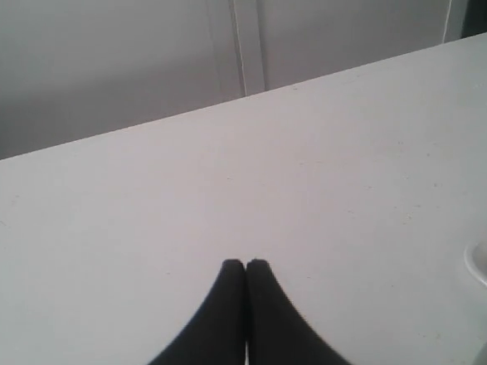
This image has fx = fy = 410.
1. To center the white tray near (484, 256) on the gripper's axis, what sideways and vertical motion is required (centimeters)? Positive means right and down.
[21, 11]
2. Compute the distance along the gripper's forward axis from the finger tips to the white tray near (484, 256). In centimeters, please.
21
